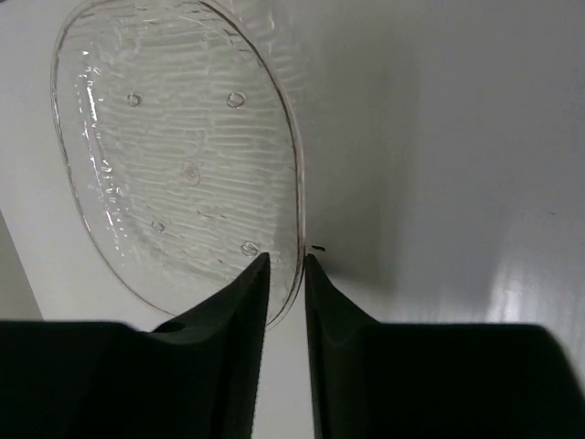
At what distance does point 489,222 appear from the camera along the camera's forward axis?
0.110 meters

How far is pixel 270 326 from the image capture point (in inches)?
6.94

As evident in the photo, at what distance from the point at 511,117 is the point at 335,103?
0.176 feet

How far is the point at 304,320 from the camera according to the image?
0.538 ft

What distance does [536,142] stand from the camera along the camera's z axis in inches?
3.84

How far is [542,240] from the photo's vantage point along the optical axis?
104 mm

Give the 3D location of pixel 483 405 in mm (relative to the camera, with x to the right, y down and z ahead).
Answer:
(15, 16, 30)

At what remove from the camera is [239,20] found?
0.130m

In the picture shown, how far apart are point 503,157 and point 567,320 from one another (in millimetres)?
54

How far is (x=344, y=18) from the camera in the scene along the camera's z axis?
113 mm

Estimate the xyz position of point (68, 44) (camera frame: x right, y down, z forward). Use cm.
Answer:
(-12.0, -8.9, 18.3)

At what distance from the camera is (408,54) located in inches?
4.20

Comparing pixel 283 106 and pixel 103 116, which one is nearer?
pixel 283 106

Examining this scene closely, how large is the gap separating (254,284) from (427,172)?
0.066m

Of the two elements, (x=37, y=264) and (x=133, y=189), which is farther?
(x=37, y=264)

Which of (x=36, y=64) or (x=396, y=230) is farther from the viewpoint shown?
(x=36, y=64)

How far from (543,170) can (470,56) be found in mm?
38
